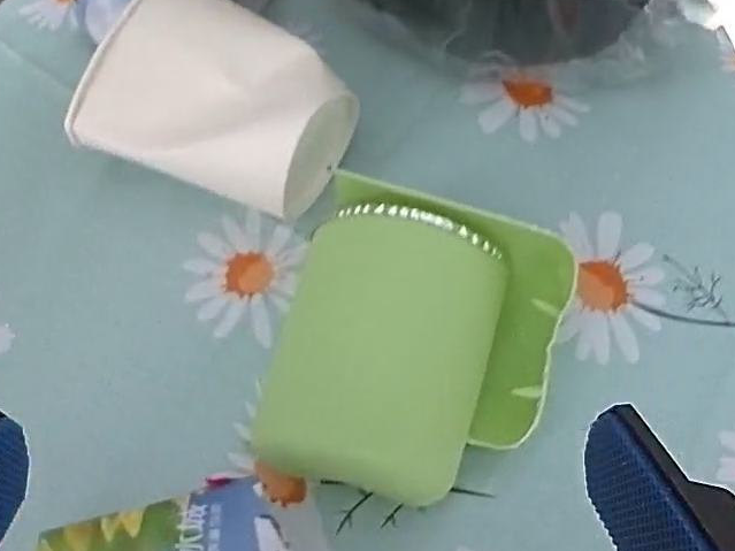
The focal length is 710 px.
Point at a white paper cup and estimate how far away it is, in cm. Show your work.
Position in the image: (199, 89)
Edges: (180, 180), (261, 17)
Size in the image = sqrt((261 - 180)^2 + (180 - 17)^2) = 182 px
Physical size: about 6.9 cm
Depth = focal length * physical size / size in the image = 710 * 6.9 / 182 = 26.9 cm
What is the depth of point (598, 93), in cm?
29.6
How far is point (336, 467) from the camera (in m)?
0.196
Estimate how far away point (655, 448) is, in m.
0.092
